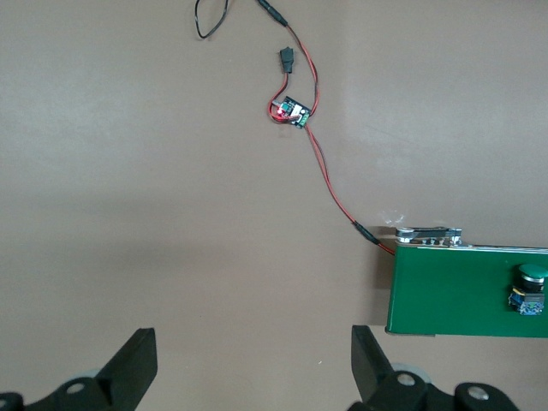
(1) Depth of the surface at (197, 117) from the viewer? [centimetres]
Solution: From the lens, the surface at (197, 117) is about 55.3cm away.
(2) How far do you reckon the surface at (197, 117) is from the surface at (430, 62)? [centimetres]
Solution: The Euclidean distance from the surface at (197, 117) to the surface at (430, 62) measures 40.1cm.
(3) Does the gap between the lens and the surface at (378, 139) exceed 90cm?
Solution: no
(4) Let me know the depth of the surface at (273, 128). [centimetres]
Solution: The surface at (273, 128) appears at a camera distance of 56.0cm.
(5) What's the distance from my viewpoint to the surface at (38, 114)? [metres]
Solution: The camera is separated from the surface at (38, 114) by 0.543m.
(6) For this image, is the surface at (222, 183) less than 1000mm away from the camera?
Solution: yes
